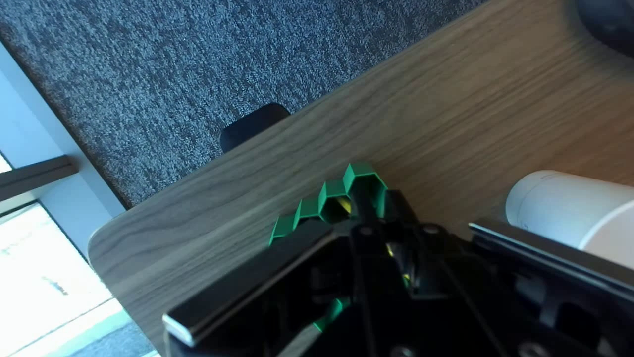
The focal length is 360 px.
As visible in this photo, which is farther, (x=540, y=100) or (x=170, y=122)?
(x=170, y=122)

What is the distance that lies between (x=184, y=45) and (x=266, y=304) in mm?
1008

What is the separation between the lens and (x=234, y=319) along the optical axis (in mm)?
86

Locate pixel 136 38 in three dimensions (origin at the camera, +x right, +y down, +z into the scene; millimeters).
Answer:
(-473, -369, 959)

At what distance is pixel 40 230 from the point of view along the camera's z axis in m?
1.088

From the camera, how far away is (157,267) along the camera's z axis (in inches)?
12.51

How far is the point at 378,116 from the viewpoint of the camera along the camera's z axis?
0.927 feet

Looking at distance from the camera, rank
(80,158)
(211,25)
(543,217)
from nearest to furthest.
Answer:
(543,217) → (211,25) → (80,158)

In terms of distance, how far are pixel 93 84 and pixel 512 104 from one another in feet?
3.452

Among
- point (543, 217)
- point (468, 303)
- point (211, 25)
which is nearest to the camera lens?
point (468, 303)

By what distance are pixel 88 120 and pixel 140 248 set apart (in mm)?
869

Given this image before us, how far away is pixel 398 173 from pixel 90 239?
27.0 cm

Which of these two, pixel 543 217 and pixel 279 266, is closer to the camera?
pixel 279 266

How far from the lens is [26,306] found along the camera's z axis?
1086mm

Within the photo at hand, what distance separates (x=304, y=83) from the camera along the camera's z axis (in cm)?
98.1

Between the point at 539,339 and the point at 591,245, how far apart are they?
15.9cm

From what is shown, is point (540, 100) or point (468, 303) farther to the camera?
point (540, 100)

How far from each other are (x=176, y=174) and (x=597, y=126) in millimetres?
984

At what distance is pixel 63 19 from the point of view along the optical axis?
3.116ft

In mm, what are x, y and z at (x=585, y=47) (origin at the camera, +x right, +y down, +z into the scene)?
(198, -96, 267)

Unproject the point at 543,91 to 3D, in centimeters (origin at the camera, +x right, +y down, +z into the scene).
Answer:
(17.2, -6.6, 27.6)

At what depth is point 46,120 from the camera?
1001 mm

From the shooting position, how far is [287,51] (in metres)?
0.963
